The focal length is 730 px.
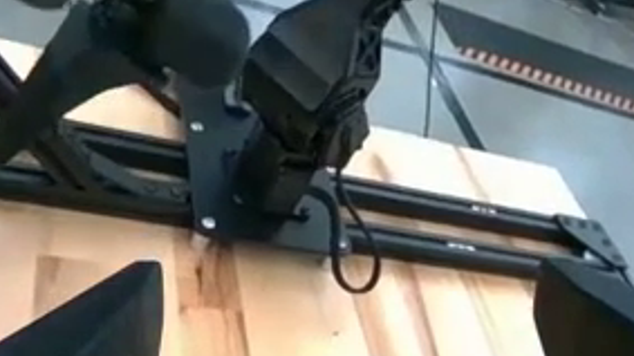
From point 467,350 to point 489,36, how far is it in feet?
9.96

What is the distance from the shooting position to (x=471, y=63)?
3109 millimetres

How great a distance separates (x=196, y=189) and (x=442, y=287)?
0.735ft

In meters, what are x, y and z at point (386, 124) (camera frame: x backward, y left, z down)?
(-2.437, -0.230, -0.181)

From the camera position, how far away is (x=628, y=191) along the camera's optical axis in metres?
2.85

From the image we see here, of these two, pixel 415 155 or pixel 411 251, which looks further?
pixel 415 155

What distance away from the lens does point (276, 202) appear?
54.0 cm

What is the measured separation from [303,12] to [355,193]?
0.678ft

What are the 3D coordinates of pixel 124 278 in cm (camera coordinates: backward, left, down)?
(-9.5, 2.6, 1.3)

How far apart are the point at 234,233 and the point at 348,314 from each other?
0.10 metres

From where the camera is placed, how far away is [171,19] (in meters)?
0.23

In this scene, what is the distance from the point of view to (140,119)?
59.6cm

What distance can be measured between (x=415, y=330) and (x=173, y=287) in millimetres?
190

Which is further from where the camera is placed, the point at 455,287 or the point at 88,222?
the point at 455,287

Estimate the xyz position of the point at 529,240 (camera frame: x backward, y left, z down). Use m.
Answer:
(-0.712, -0.206, 0.061)

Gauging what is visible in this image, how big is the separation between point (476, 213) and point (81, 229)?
36.1 cm

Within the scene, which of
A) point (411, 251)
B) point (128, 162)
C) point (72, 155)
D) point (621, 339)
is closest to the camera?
point (621, 339)

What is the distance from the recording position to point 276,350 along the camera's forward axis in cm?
48.6

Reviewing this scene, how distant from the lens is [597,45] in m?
3.99

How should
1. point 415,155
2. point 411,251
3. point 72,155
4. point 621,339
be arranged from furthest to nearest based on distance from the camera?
point 415,155, point 411,251, point 72,155, point 621,339

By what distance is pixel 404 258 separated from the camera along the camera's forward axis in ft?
2.00

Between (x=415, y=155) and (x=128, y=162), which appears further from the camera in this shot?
(x=415, y=155)

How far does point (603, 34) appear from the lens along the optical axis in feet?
13.74
